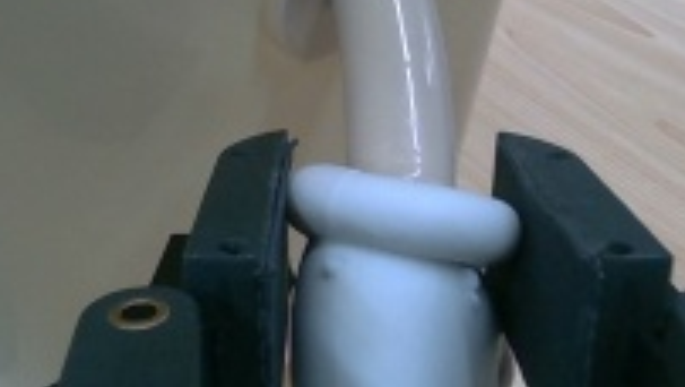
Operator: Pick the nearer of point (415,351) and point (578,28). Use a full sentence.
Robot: Of point (415,351) and point (578,28), the lower depth value goes to point (415,351).
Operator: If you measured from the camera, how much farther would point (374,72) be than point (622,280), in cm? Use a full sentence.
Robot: The additional distance from the camera to point (374,72), beyond point (622,280), is 2.7 cm.
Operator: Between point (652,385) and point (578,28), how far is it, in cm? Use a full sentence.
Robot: Point (578,28) and point (652,385) are 34.3 cm apart.
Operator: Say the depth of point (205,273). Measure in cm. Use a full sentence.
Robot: Looking through the camera, point (205,273) is about 7.3 cm away.
